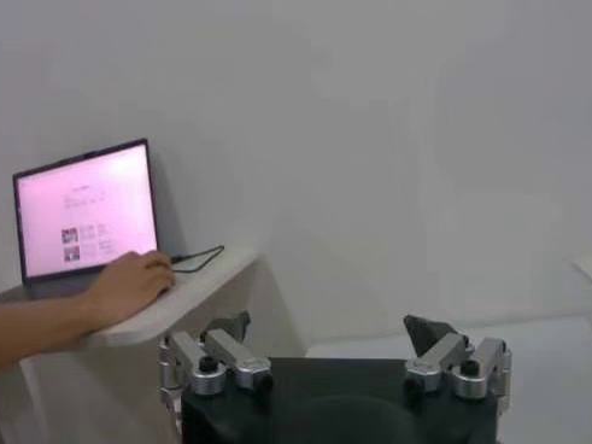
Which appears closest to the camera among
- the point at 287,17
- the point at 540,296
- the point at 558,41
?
the point at 558,41

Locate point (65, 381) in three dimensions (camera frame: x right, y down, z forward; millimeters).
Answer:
(-579, 402, 1010)

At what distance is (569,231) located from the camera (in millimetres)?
616

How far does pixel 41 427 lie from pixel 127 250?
0.46 metres

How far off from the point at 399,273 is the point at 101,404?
80.4cm

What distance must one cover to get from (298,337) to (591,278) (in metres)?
0.56

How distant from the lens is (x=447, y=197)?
66.6 cm

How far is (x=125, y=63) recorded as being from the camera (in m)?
0.82

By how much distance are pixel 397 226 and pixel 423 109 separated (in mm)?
203

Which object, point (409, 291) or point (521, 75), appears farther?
point (409, 291)

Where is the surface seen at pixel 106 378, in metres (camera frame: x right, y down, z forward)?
(-0.456, 0.377, 0.967)

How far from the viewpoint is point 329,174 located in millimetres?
724

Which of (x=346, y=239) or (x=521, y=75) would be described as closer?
(x=521, y=75)

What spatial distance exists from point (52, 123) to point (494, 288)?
0.97m

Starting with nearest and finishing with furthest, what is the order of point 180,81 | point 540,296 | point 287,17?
point 540,296 < point 287,17 < point 180,81

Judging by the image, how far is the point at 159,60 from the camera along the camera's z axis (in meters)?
0.79

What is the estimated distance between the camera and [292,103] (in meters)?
0.72

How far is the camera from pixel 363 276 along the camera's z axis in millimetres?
733

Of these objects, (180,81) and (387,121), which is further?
(180,81)

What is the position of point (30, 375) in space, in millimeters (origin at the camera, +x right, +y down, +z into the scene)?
(-677, 393, 1028)

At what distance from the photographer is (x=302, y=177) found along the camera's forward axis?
74.1cm

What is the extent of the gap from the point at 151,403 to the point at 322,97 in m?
0.79

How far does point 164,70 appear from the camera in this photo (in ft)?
2.60
